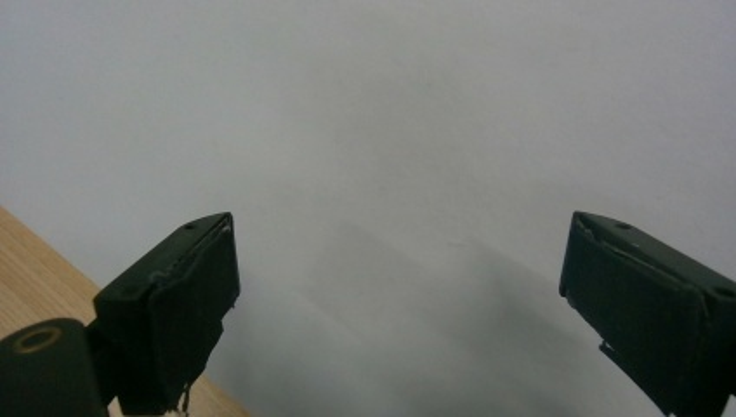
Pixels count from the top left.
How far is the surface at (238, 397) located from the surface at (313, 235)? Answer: 5.6cm
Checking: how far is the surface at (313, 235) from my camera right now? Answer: 13.0cm
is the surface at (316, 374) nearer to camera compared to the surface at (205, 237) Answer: no
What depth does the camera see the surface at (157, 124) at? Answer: 14.5cm
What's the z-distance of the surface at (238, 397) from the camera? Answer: 11.7cm
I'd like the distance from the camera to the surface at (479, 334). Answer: 12.0cm
